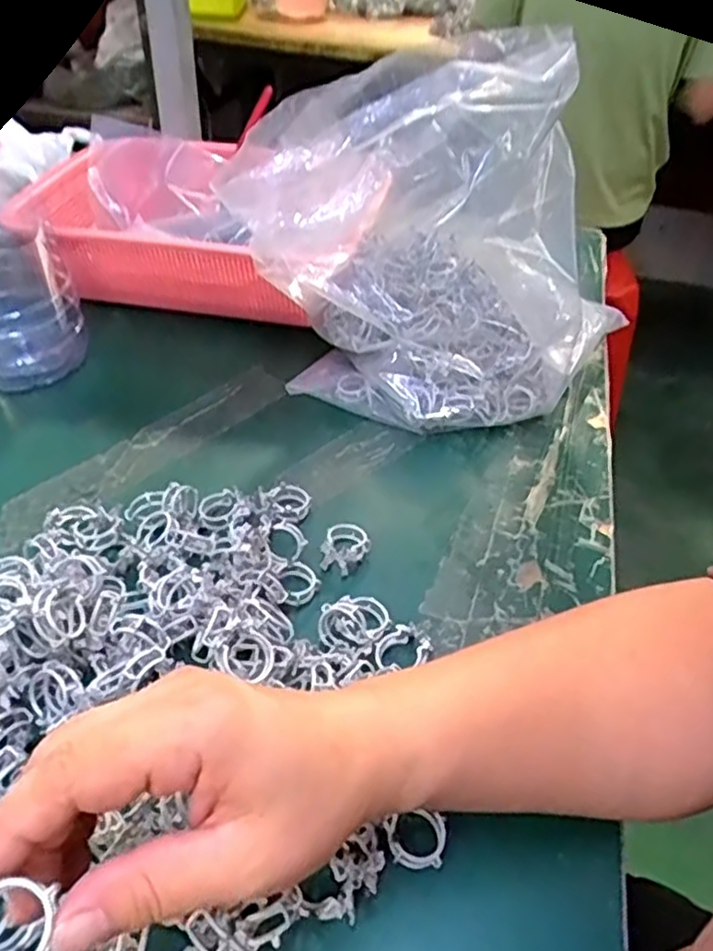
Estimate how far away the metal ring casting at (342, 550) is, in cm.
41.2
